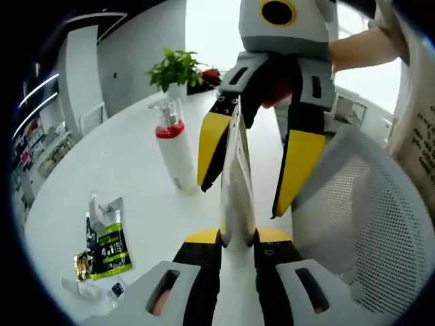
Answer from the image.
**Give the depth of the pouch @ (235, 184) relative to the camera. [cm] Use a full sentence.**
Relative to the camera, the pouch @ (235, 184) sits at a depth of 7.1 centimeters.

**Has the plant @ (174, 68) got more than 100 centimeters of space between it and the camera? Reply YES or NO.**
NO

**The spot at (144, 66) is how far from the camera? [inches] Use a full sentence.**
The estimated depth of the spot at (144, 66) from the camera is 64.6 inches.

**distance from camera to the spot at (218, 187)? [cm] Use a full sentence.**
The spot at (218, 187) sits 26.8 centimeters from the camera.

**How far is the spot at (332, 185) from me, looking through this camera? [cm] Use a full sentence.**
The distance from the camera to the spot at (332, 185) is 18.2 centimeters.

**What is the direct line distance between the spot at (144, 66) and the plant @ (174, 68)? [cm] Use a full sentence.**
Measured point to point, the spot at (144, 66) and the plant @ (174, 68) are 187.1 centimeters apart.

